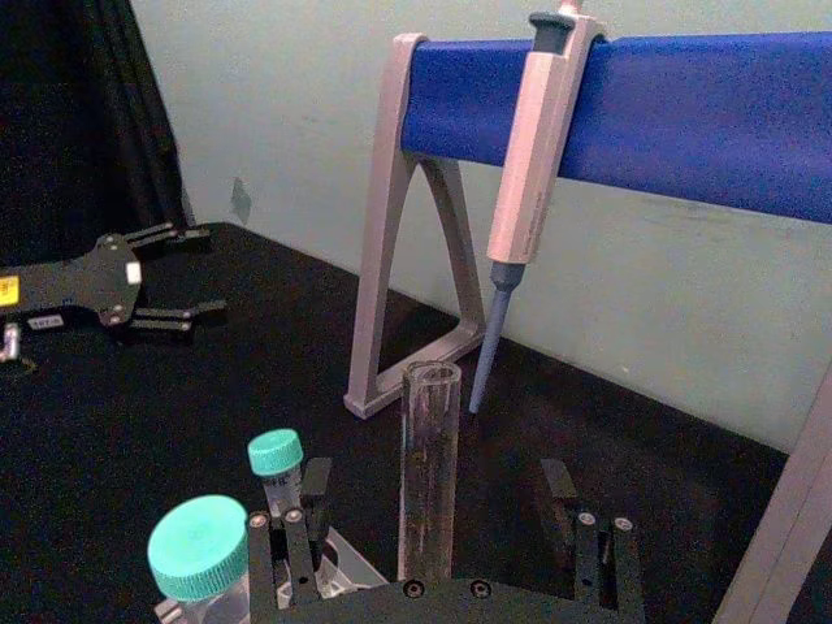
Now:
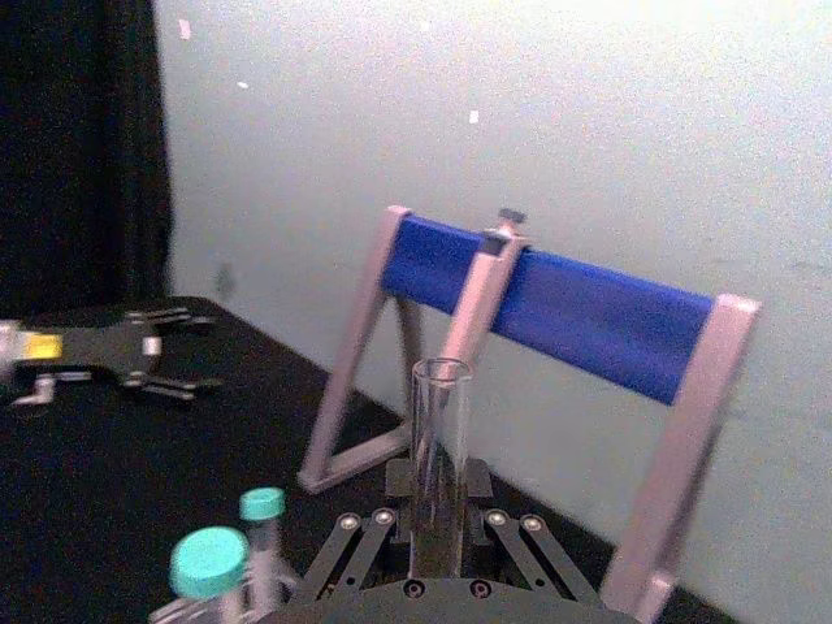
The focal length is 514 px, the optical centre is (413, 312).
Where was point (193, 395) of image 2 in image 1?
[192, 325]
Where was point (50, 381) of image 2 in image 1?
[14, 332]
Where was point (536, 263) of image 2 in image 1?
[614, 56]
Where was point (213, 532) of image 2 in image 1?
[199, 507]
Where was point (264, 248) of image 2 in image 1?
[272, 151]
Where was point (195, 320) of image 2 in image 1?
[185, 235]
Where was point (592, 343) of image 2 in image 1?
[723, 159]
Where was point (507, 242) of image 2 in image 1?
[571, 27]
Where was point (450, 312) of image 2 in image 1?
[500, 161]
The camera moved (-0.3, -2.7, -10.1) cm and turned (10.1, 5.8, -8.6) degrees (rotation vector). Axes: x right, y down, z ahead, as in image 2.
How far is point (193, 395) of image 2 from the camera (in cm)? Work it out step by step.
In image 1: (192, 325)
Lens distortion: small
Without the rotation = (192, 325) rotated by (-10.1, -5.8, 8.6) degrees = (117, 380)
Shift in x = 117 - 193 = -76 px
Pixels from centre = 117 - 413 = -296 px
Depth = (focal length * move right - pixels from centre * move ahead) / shift = (514 * (-0.3) - (-296) * (-10.1)) / (-76) = (-154.2 - 2989.6) / (-76) = -3143.8 / (-76) = 41.4 cm
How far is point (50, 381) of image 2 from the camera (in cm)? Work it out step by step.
In image 1: (14, 332)
Lens distortion: small
Without the rotation = (14, 332) rotated by (-10.1, -5.8, 8.6) degrees = (-88, 359)
Shift in x = -88 - 50 = -138 px
Pixels from centre = -88 - 413 = -501 px
Depth = (focal length * move right - pixels from centre * move ahead) / shift = (514 * (-0.3) - (-501) * (-10.1)) / (-138) = (-154.2 - 5060.1) / (-138) = -5214.3 / (-138) = 37.8 cm
